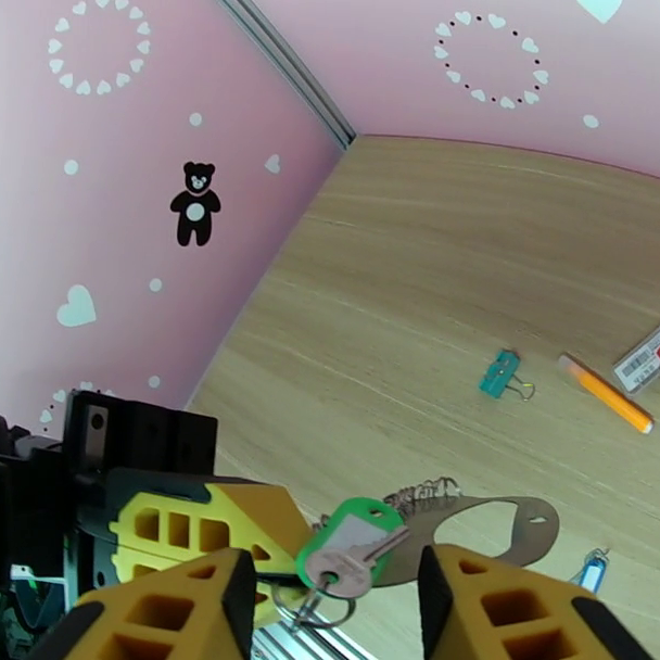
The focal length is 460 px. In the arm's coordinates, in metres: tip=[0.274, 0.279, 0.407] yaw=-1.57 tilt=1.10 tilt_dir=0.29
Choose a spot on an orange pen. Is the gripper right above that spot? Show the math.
Orange pen: at (643, 422)
Where the gripper would land: (531, 565)
Error right in the image ≈ 0.141 m
Error up in the image ≈ 0.115 m
Image right, in the arm's axes = (cos(yaw), sin(yaw)) = (cos(-1.57), sin(-1.57)) = (0.001, -1.000)
Image up, in the arm's axes = (-sin(yaw), cos(yaw)) = (1.000, 0.001)
Move = error right * image right + error up * image up = 0.141 * (0.001, -1.000) + 0.115 * (1.000, 0.001) = (0.115, -0.141) m
New position = tip + move = (0.274, 0.279) + (0.115, -0.141) = (0.389, 0.138) m
Length of the move = sqrt(0.115^2 + (-0.141)^2) = 0.182 m
Lined up (within 0.02 m)? 0.182 >= 0.02, so no
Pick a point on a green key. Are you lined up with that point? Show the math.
Green key: at (359, 523)
Where the gripper would land: (531, 565)
Error right in the image ≈ -0.013 m
Error up in the image ≈ 0.016 m
Image right, in the arm's axes = (cos(yaw), sin(yaw)) = (cos(-1.57), sin(-1.57)) = (0.001, -1.000)
Image up, in the arm's axes = (-sin(yaw), cos(yaw)) = (1.000, 0.001)
Move = error right * image right + error up * image up = -0.013 * (0.001, -1.000) + 0.016 * (1.000, 0.001) = (0.016, 0.013) m
New position = tip + move = (0.274, 0.279) + (0.016, 0.013) = (0.290, 0.292) m
Length of the move = sqrt(0.016^2 + 0.013^2) = 0.021 m
Lined up (within 0.02 m)? 0.021 >= 0.02, so no
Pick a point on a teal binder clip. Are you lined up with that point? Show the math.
Teal binder clip: at (498, 379)
Where the gripper would land: (531, 565)
Error right in the image ≈ -0.008 m
Error up in the image ≈ 0.210 m
Image right, in the arm's axes = (cos(yaw), sin(yaw)) = (cos(-1.57), sin(-1.57)) = (0.001, -1.000)
Image up, in the arm's axes = (-sin(yaw), cos(yaw)) = (1.000, 0.001)
Move = error right * image right + error up * image up = -0.008 * (0.001, -1.000) + 0.210 * (1.000, 0.001) = (0.210, 0.008) m
New position = tip + move = (0.274, 0.279) + (0.210, 0.008) = (0.484, 0.287) m
Length of the move = sqrt(0.210^2 + 0.008^2) = 0.210 m
Lined up (within 0.02 m)? 0.210 >= 0.02, so no
